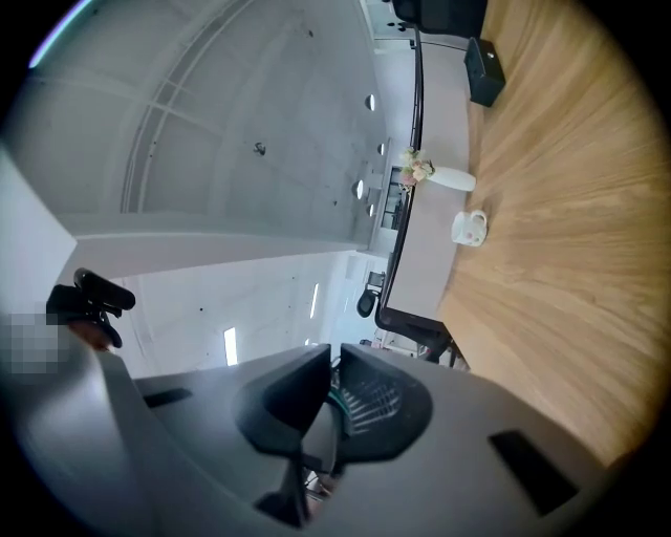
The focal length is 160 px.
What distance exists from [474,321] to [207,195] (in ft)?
9.931

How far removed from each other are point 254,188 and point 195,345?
3.151 m

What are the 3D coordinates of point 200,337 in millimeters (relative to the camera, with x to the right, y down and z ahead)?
(-2530, 1329, 2298)

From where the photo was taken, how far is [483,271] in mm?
358

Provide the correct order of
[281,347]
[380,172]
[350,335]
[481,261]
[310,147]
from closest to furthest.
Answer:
1. [481,261]
2. [310,147]
3. [281,347]
4. [350,335]
5. [380,172]

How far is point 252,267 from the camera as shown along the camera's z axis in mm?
3280

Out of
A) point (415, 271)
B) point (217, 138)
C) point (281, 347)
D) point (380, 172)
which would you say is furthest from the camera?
point (380, 172)

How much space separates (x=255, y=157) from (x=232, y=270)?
218.2cm

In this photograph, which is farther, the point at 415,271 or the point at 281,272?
the point at 281,272

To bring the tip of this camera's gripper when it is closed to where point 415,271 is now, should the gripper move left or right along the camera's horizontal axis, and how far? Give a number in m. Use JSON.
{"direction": "right", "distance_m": 0.360}

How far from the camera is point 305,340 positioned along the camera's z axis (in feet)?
18.699

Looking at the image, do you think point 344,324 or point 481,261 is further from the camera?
point 344,324

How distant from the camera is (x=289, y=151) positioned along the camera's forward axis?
119.94 inches

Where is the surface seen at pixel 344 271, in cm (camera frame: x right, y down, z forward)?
(30.2, 16.0, 539.5)

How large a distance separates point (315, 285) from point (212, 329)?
3.513 m

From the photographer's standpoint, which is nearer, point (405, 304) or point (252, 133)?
point (405, 304)

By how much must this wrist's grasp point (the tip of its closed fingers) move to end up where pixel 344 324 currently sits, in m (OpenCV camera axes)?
(0.322, 2.029, 5.360)

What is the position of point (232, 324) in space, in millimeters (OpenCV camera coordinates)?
(-2260, 1273, 2999)

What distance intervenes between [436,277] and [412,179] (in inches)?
16.48

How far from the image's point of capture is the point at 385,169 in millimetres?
5978

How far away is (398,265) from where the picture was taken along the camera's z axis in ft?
2.217

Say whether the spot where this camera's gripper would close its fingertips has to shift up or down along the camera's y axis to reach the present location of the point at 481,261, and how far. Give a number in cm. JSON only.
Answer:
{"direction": "up", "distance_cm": 6.7}

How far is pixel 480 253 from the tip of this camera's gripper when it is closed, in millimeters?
545

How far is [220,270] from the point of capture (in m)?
2.562

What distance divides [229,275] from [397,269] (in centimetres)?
314.3

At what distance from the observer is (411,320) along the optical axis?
27.39 inches

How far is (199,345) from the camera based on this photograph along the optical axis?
227.2cm
